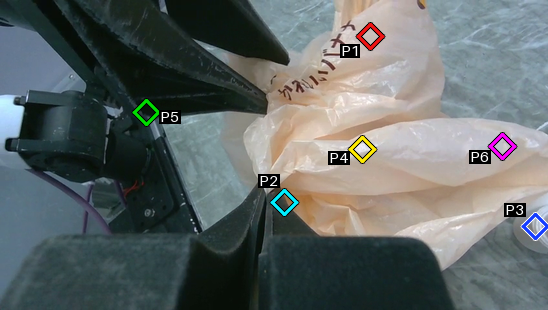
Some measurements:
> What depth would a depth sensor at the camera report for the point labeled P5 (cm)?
15.5 centimeters.
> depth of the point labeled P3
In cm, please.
18.9 centimeters.
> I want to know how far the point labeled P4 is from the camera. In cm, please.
12.6 centimeters.
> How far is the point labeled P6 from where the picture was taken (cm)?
12.4 centimeters.
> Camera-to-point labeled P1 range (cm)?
14.3 centimeters.
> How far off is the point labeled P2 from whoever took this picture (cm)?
11.1 centimeters.
